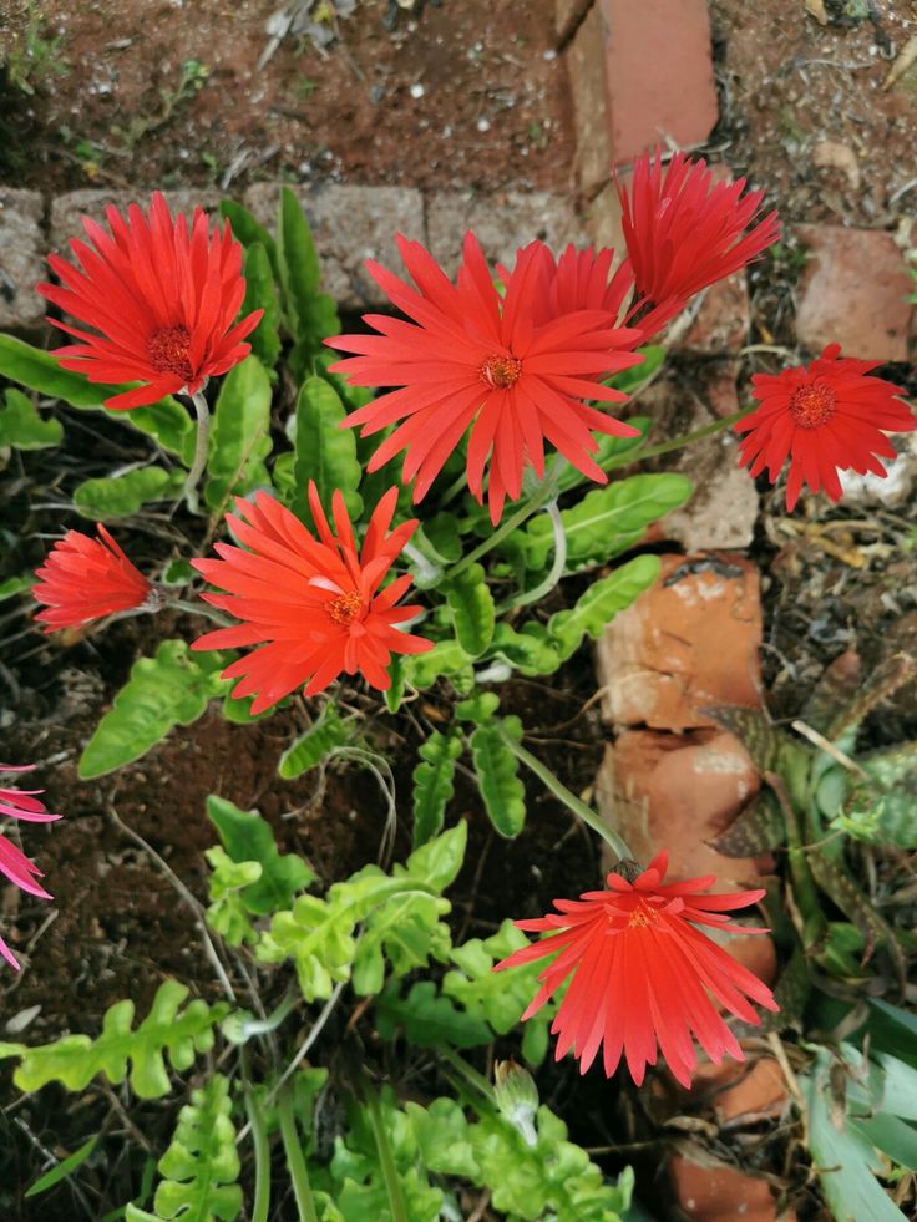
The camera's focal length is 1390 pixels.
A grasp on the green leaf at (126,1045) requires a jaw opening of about 4.6 cm.
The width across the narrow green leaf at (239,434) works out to 2.9 cm.
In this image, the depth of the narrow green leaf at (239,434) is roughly 66.8 cm.
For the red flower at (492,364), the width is 9.7 cm.
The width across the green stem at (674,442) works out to 0.6 cm.
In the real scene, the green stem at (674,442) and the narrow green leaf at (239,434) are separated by 20.6 cm, point to point.
